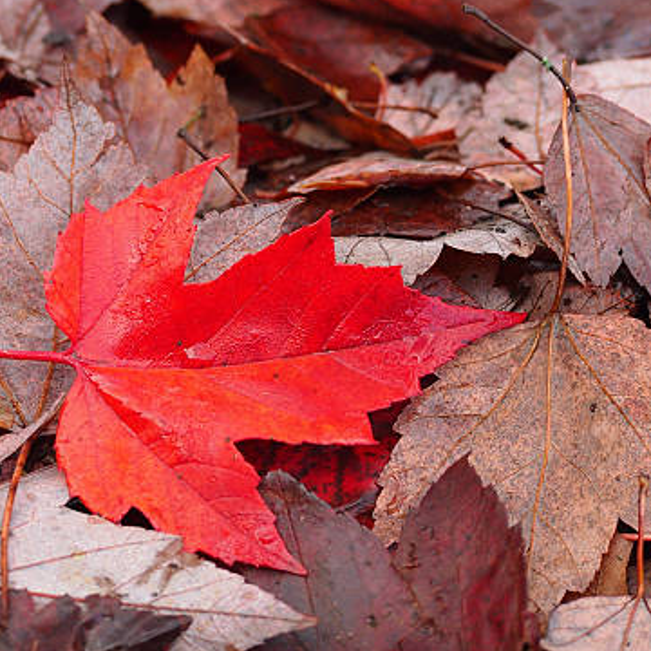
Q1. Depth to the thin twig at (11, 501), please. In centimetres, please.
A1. 24.3 cm

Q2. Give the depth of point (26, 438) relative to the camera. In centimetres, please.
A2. 25.0 cm

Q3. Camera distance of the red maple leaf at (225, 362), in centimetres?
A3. 24.7 cm

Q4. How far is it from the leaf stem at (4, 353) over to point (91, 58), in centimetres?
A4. 7.5 cm

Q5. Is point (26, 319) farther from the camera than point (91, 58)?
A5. Nope

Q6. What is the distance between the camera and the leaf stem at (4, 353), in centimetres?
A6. 25.3 cm

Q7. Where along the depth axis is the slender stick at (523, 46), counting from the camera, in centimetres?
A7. 28.1 cm

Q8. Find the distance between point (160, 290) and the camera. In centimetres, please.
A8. 25.0 cm

